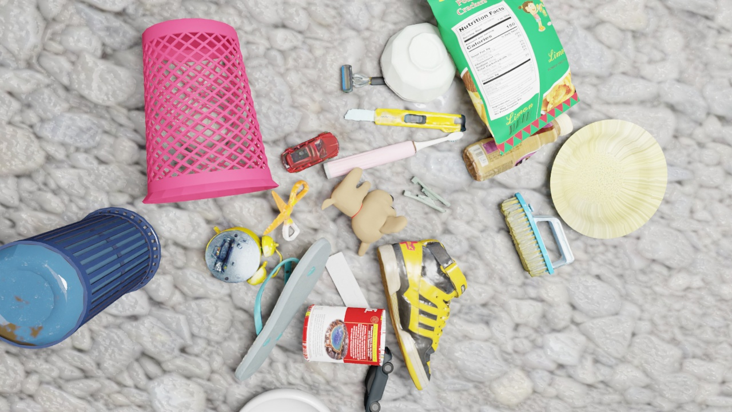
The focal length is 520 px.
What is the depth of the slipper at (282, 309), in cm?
81.7
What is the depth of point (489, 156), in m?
0.776
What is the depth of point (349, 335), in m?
0.768
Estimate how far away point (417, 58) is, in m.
0.739
